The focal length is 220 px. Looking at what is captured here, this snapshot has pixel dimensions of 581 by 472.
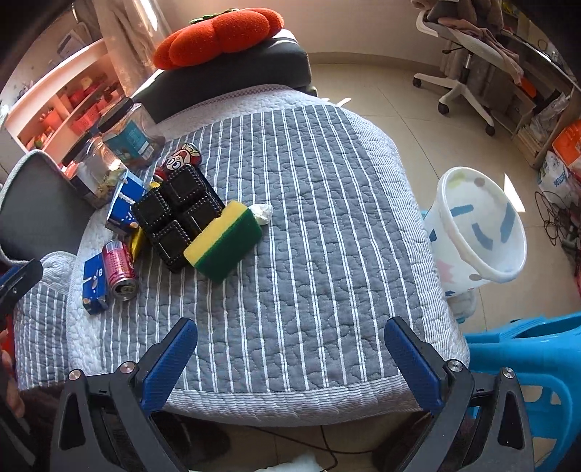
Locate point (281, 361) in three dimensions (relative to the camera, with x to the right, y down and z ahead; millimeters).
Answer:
(-11, 117, 227)

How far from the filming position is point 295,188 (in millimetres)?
313

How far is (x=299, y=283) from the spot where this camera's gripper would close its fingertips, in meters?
0.131

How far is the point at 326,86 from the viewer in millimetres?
923

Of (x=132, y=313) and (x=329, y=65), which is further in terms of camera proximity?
(x=329, y=65)

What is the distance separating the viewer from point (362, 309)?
0.782ft

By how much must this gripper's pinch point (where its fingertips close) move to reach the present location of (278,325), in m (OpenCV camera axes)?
(-0.016, 0.043, 0.113)

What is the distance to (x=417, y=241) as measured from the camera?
10.21 inches

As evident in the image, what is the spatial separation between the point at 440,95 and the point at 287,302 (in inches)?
59.29

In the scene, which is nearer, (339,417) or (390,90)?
(339,417)

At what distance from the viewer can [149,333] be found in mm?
253

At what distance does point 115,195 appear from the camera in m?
0.292

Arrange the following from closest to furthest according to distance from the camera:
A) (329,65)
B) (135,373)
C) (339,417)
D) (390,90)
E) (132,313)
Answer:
(135,373) < (339,417) < (132,313) < (390,90) < (329,65)

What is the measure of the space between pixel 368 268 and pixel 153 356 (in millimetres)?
237

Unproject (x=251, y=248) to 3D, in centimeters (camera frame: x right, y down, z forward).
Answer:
(-5.1, -0.9, 28.1)

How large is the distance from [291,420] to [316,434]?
0.284 metres

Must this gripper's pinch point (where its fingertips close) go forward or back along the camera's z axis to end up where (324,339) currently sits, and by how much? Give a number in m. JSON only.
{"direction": "forward", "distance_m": 0.104}

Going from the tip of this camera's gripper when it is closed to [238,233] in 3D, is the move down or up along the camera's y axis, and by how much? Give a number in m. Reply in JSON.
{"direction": "up", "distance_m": 0.061}

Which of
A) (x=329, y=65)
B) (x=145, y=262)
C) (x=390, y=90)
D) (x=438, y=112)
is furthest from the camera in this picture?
(x=329, y=65)

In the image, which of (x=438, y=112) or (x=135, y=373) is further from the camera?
(x=438, y=112)

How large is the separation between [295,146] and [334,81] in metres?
1.004

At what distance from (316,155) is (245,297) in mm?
244

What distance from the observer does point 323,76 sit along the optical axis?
3.239 feet

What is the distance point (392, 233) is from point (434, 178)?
0.560 meters

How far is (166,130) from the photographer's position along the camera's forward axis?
43.6cm

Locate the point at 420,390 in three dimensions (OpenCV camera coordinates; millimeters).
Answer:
(50, 53, 65)

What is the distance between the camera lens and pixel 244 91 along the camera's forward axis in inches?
17.76
